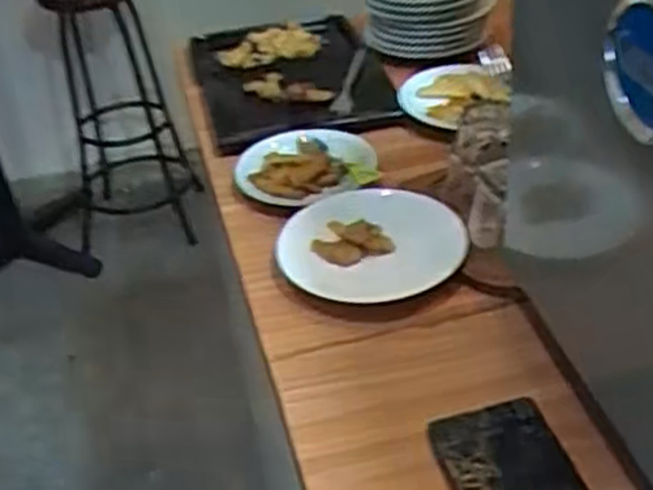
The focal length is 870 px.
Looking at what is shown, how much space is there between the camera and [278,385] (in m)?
0.62

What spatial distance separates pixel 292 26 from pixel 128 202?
56.71 inches

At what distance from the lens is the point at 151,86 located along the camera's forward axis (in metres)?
2.18

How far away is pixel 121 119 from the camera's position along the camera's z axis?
2290 millimetres

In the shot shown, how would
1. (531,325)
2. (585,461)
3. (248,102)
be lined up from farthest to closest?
(248,102) > (531,325) > (585,461)

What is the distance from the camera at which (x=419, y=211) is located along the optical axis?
74.1 cm

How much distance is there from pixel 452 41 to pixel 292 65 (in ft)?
0.68

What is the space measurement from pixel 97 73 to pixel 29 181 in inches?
17.75

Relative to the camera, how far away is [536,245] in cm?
73.5

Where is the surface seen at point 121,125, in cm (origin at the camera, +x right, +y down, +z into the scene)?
(-53.6, -31.3, 230.1)

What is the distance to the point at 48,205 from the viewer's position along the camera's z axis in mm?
2435

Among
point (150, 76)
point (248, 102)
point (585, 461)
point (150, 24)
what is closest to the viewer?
point (585, 461)

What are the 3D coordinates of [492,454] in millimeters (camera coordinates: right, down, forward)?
(105, 133, 545)

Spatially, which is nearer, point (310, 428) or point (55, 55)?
point (310, 428)

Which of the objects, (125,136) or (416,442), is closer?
(416,442)

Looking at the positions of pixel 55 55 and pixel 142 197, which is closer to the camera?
pixel 55 55

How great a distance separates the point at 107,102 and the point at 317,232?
164.7 centimetres

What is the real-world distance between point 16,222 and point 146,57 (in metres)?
0.66

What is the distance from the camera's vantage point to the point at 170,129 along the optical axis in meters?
2.28

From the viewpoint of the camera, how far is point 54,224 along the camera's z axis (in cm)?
244.2

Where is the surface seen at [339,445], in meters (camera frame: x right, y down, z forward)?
(0.009, 0.133, 0.574)

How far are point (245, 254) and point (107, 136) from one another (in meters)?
1.71

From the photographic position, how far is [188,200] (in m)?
2.37
